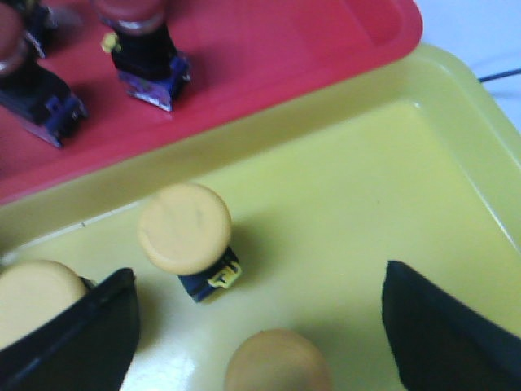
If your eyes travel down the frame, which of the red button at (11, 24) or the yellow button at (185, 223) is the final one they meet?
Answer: the yellow button
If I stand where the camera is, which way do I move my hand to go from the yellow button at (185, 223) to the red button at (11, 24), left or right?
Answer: left
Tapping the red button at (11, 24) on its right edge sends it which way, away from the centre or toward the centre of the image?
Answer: away from the centre
